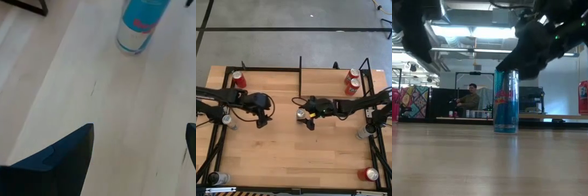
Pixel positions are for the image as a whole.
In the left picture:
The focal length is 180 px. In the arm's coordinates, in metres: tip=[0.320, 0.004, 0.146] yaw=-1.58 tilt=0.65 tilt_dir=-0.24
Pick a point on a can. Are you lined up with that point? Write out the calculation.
Can: pixel (139, 27)
Going straight down, the gripper lands at: (111, 141)
Error right in the image ≈ 0.023 m
Error up in the image ≈ 0.130 m
Image right, in the arm's axes = (cos(yaw), sin(yaw)) = (cos(-1.58), sin(-1.58)) = (-0.009, -1.000)
Image up, in the arm's axes = (-sin(yaw), cos(yaw)) = (1.000, -0.009)
Move = error right * image right + error up * image up = 0.023 * (-0.009, -1.000) + 0.130 * (1.000, -0.009) = (0.130, -0.024) m
Goal = tip + move = (0.320, 0.004) + (0.130, -0.024) = (0.450, -0.020) m
Length of the move = sqrt(0.130^2 + (-0.024)^2) = 0.132 m
Lined up (within 0.02 m)? 0.132 >= 0.02, so no
